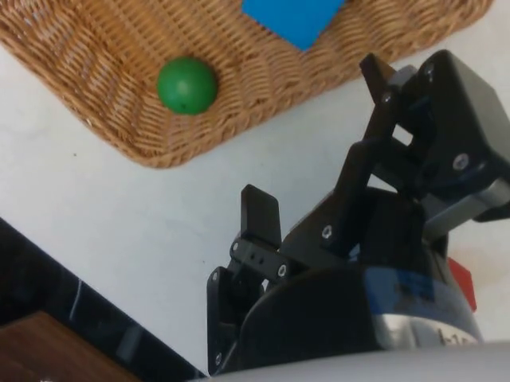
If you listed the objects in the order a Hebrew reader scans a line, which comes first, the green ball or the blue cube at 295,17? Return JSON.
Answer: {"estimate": "the blue cube"}
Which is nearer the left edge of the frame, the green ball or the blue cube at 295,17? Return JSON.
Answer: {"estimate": "the green ball"}
